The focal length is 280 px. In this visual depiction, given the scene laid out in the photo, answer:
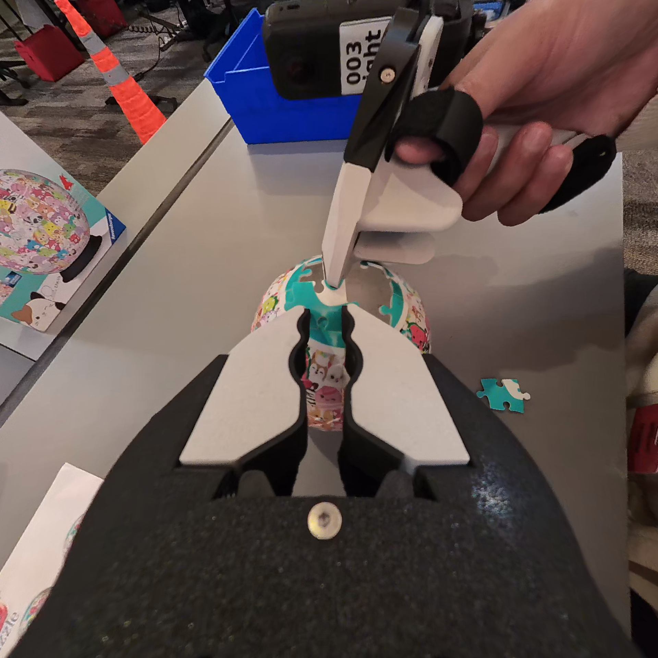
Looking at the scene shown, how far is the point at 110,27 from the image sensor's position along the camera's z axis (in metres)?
3.077

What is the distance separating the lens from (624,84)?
0.135m

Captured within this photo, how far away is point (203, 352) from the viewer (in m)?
0.310

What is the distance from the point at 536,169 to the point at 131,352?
404 millimetres

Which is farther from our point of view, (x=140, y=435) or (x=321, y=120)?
(x=321, y=120)

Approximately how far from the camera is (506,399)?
0.761ft

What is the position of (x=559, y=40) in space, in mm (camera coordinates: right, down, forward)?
(98, -123, 118)

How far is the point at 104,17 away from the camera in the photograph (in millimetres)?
3005

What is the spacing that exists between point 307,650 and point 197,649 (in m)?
0.015

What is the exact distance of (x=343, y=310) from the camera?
122 mm

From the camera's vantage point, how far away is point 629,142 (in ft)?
3.725

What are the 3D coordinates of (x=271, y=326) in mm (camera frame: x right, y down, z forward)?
(-23, -1, 109)

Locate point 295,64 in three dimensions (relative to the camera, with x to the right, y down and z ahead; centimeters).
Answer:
(-2.1, -16.5, 17.2)

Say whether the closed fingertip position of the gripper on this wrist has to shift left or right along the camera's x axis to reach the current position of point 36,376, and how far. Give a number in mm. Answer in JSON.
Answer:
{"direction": "left", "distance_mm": 359}

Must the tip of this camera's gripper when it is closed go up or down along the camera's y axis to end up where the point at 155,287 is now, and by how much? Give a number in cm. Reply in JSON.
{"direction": "up", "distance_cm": 4.6}

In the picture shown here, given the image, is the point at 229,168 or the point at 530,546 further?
the point at 229,168

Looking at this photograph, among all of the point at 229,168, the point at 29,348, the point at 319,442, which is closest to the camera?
the point at 319,442

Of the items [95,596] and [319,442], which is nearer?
[95,596]

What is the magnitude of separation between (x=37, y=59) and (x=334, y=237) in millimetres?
4629

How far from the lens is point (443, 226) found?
0.127m

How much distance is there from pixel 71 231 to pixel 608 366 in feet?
2.030

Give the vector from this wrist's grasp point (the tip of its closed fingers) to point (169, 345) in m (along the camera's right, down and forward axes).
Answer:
(-0.185, 0.030, 0.179)

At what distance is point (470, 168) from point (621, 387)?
22.2 centimetres

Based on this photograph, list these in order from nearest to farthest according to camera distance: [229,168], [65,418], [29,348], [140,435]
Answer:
[140,435]
[65,418]
[29,348]
[229,168]

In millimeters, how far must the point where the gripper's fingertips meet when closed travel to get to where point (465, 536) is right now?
109

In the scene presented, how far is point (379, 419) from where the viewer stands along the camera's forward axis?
7.2 centimetres

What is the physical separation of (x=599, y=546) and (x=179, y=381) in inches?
14.67
